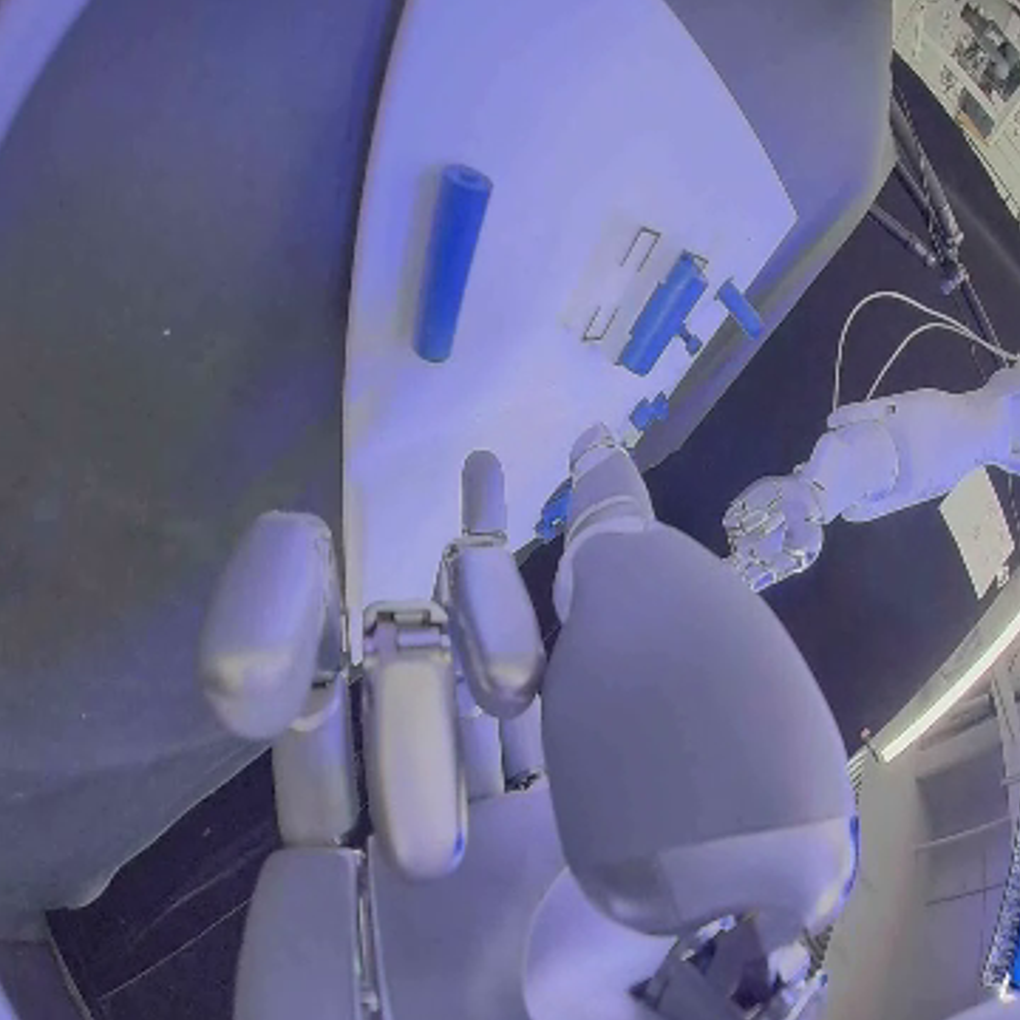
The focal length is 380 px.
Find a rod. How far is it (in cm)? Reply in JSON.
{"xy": [451, 259], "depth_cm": 9.1}
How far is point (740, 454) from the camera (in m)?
0.891
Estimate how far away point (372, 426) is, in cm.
13.5
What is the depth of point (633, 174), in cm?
12.4
